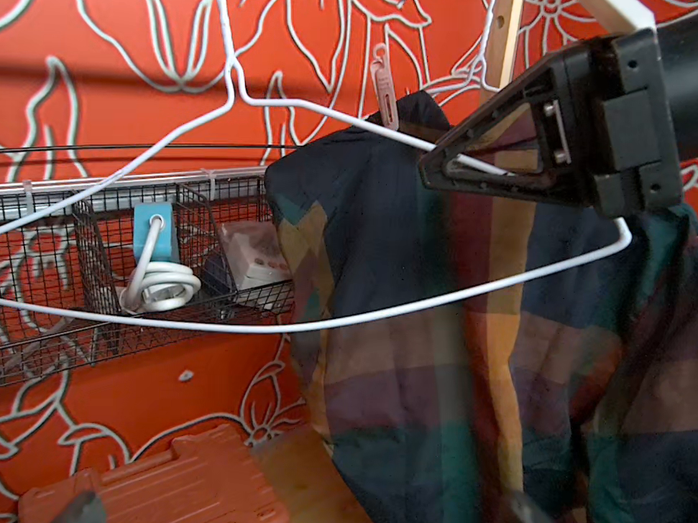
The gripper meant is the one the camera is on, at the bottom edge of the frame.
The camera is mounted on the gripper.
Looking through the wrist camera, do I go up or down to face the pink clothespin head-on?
up
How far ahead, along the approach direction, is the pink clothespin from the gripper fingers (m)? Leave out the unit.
0.353
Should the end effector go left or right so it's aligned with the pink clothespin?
right
